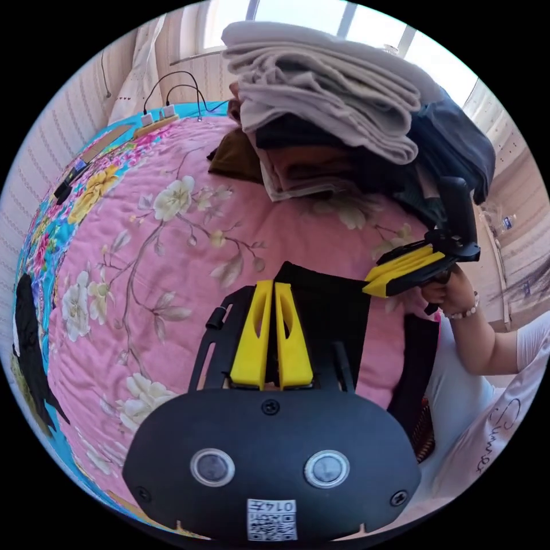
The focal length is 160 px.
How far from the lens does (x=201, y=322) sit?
21.8 cm

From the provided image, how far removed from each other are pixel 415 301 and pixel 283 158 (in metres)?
0.37

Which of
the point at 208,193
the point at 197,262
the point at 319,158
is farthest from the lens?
the point at 208,193

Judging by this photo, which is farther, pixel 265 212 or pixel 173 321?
pixel 265 212

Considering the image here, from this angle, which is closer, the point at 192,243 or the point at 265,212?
the point at 192,243

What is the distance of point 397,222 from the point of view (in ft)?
1.09

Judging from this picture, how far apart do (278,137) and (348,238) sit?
0.22 m

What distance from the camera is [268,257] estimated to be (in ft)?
0.86

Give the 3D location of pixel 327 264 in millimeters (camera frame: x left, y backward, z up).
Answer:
(-87, -268, 28)

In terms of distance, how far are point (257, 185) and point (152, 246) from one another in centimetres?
24.4

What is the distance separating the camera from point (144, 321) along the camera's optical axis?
20.2cm

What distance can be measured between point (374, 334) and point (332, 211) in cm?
25.4

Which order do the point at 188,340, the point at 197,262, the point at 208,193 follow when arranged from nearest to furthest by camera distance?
the point at 188,340, the point at 197,262, the point at 208,193

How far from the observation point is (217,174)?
0.989 feet

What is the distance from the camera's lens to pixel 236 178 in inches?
12.11

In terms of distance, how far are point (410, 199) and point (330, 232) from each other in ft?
0.91

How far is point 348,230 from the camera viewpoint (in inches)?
11.72

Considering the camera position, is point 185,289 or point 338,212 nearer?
point 185,289

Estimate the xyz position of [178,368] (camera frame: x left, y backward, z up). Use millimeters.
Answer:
(147, -195, -131)

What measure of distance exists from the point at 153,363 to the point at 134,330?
6.2 centimetres

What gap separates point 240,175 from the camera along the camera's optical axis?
305 millimetres

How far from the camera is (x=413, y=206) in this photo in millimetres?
320

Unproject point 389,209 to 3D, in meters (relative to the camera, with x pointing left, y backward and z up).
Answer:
(-0.301, -0.341, 0.190)
